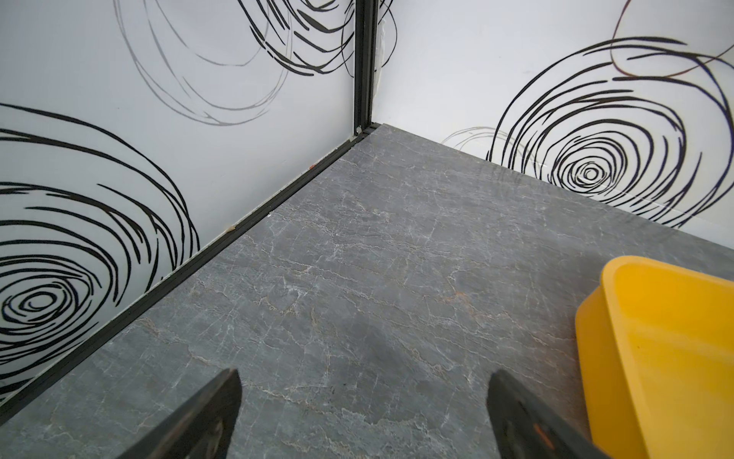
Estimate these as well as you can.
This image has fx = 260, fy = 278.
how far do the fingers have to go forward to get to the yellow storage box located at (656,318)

about 13.1 centimetres

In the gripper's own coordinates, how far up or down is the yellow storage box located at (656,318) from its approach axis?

10.0 centimetres down

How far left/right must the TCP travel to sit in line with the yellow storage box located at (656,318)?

29.4 centimetres right

